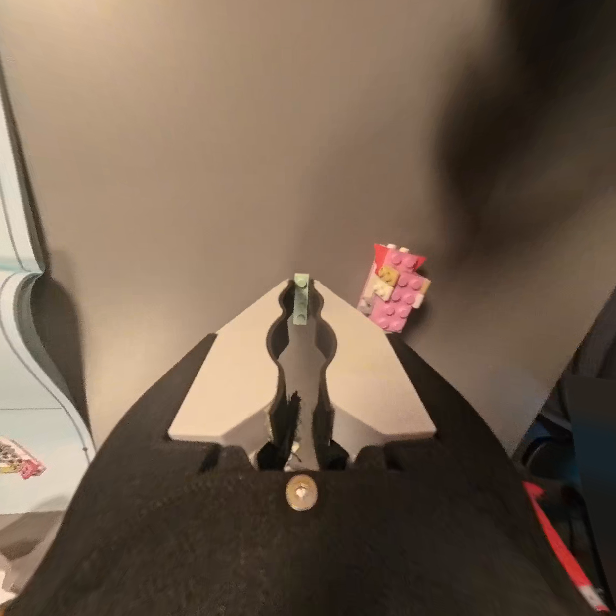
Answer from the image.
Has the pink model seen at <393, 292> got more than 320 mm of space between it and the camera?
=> no
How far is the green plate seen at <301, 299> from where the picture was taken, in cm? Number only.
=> 15.1
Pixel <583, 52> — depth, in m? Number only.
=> 0.133
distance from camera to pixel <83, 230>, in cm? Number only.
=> 13.0
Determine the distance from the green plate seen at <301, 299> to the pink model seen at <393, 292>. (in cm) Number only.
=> 5.0
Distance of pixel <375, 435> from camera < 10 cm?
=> yes
